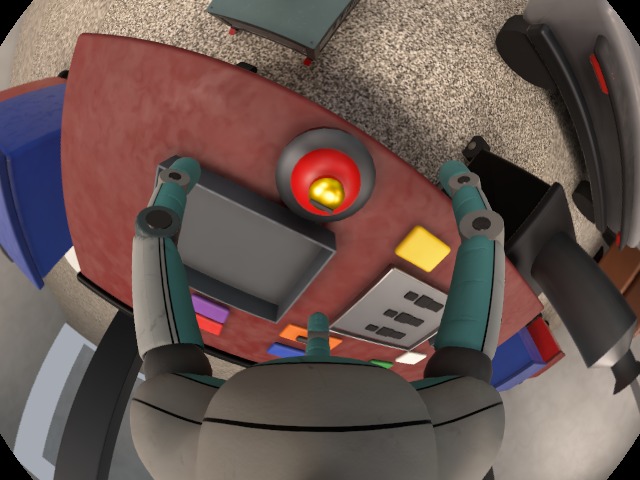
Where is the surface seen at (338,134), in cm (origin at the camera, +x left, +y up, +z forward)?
(-2.0, 11.4, 22.4)

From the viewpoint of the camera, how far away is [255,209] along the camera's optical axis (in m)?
0.263

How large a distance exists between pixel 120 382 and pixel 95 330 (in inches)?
172.57

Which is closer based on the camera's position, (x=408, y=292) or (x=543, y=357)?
(x=408, y=292)

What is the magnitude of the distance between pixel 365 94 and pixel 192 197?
3.135 feet

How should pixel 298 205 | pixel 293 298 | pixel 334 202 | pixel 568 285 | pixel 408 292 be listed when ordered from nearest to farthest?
pixel 334 202 → pixel 298 205 → pixel 293 298 → pixel 408 292 → pixel 568 285

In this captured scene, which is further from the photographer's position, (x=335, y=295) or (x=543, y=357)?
(x=543, y=357)

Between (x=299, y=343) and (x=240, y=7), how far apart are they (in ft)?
3.571

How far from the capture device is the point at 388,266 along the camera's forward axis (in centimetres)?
36.1

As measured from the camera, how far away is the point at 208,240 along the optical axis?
33.3cm

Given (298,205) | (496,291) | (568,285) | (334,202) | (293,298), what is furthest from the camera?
(568,285)

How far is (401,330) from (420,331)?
2.26 inches

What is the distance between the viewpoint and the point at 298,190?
0.234 metres

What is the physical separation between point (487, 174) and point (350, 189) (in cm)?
97.5

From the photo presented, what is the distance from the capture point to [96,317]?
232.2 centimetres

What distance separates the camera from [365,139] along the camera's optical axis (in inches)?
9.91

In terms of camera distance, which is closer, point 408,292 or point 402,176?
point 402,176

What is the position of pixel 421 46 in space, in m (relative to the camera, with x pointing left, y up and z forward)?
(-0.488, 0.930, 0.720)

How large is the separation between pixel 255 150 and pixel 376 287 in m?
0.295

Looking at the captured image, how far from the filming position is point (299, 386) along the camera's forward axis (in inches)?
1.01

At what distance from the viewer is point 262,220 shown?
1.026 feet

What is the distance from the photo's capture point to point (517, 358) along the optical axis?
1.391 m

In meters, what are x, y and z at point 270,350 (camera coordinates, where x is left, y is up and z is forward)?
(0.126, -0.282, 0.519)
